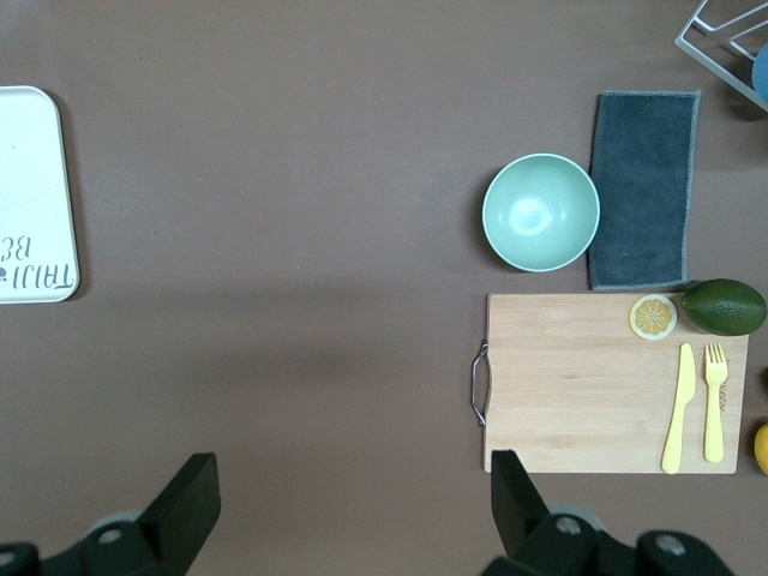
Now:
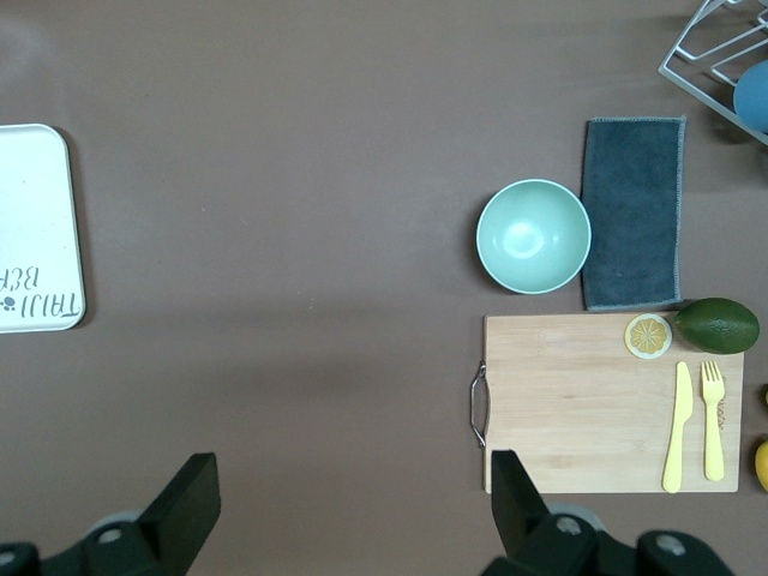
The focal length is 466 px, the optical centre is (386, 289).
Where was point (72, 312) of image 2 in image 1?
[66, 284]
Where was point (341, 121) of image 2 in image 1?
[344, 90]
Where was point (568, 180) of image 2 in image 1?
[577, 155]
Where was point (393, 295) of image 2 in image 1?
[395, 271]
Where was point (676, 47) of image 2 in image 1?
[694, 17]
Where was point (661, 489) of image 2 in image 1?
[660, 469]
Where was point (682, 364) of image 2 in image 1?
[686, 345]
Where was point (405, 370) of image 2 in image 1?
[406, 347]
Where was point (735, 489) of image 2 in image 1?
[733, 470]
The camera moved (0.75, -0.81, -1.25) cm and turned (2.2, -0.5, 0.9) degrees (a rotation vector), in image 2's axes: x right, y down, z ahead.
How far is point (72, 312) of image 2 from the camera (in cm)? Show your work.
In image 1: (66, 284)
Lens distortion: small
Corrected for the turn = (66, 284) rotated by (-2.2, 0.5, -0.9) degrees = (72, 307)
Disparity in y = 307 - 312 = -5 px, too small to triangulate
Depth ~ 60.9 cm
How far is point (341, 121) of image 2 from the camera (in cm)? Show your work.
In image 1: (344, 90)
Lens distortion: small
Corrected for the turn = (344, 90) rotated by (-2.2, 0.5, -0.9) degrees = (346, 112)
Disparity in y = 112 - 121 = -9 px, too small to triangulate
Depth ~ 58.4 cm
